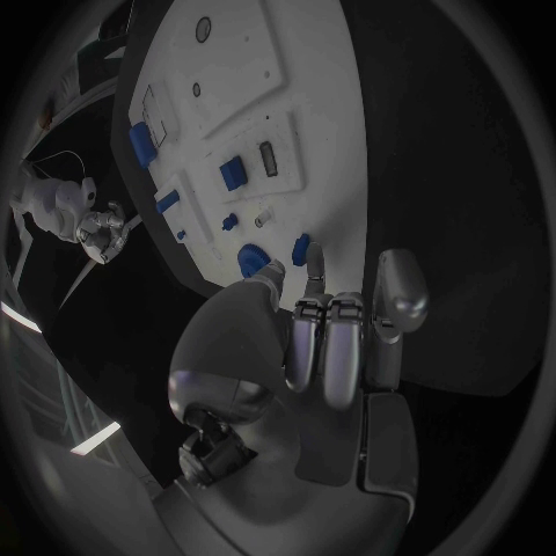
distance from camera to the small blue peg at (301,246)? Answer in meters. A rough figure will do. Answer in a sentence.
The estimated depth of the small blue peg at (301,246) from the camera is 0.15 meters.
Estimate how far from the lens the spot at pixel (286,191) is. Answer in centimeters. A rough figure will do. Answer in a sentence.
The z-distance from the camera to the spot at pixel (286,191) is 14 centimeters.
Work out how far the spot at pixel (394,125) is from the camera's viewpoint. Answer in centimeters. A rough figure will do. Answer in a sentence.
The z-distance from the camera to the spot at pixel (394,125) is 7 centimeters.
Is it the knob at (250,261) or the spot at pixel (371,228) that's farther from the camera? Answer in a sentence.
Of the knob at (250,261) and the spot at pixel (371,228), the one farther from the camera is the knob at (250,261).
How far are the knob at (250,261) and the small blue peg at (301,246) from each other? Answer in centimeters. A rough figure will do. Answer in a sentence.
Between the knob at (250,261) and the small blue peg at (301,246), the distance is 9 centimeters.
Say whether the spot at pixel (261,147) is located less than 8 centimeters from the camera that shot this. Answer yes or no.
no
